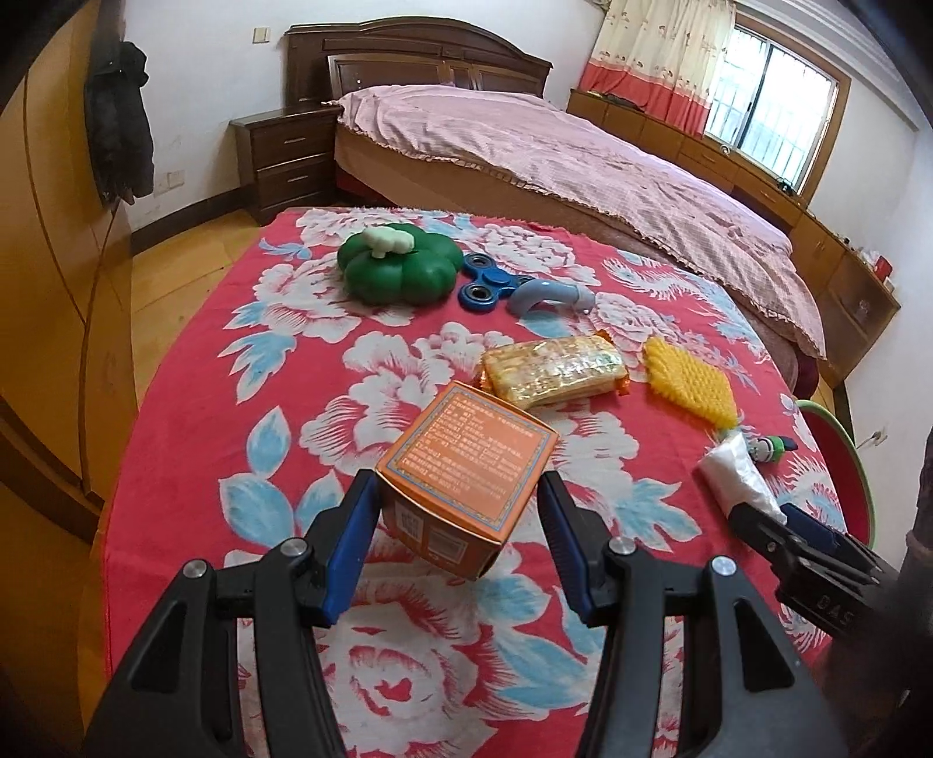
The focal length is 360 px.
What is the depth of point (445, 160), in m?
0.953
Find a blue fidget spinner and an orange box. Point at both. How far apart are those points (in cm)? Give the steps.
Blue fidget spinner: pixel (490, 283), depth ≈ 26.6 cm
Orange box: pixel (458, 480), depth ≈ 10.5 cm
Offset in the image plane ≈ 10.9 cm
Depth offset = 26.6 - 10.5 = 16.1 cm
Straight-line distance = √(offset in the image plane² + depth offset²) = √(10.9² + 16.1²) = 19.4 cm
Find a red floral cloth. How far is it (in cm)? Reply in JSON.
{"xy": [286, 388], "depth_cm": 18.6}
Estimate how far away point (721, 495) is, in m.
0.170
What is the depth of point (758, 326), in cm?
58.2
